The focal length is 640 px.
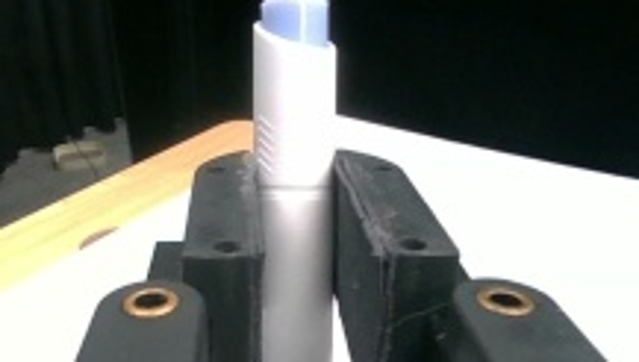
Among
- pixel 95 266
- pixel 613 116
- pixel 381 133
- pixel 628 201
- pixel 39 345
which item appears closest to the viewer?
pixel 39 345

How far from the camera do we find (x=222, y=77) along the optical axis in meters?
1.433

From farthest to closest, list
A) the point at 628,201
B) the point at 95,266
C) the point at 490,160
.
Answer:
the point at 490,160 > the point at 628,201 > the point at 95,266

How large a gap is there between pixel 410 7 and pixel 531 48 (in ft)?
0.716

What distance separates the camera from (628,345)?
0.315m

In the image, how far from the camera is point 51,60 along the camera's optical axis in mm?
2033

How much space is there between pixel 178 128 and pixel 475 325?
1395 mm

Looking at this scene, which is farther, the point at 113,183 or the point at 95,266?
the point at 113,183

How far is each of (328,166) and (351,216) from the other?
0.036 feet

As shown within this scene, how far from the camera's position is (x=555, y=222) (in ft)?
1.407

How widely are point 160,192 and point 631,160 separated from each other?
0.793 m

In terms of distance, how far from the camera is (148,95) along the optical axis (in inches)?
53.81

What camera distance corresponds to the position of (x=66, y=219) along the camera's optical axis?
1.428 feet

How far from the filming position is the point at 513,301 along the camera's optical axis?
7.8 cm

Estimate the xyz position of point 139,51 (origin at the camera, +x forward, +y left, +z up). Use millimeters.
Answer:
(1323, 373, 265)

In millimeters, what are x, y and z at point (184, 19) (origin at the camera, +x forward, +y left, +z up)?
(1320, 279, 326)

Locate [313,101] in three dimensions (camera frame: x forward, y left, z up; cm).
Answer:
(9.6, 0.1, 1.1)

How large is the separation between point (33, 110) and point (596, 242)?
1959mm

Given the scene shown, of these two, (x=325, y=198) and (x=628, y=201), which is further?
(x=628, y=201)

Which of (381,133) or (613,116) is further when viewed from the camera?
(613,116)

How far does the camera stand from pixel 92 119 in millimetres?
2238

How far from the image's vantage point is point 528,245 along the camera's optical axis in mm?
401

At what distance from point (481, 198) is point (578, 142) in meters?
0.658
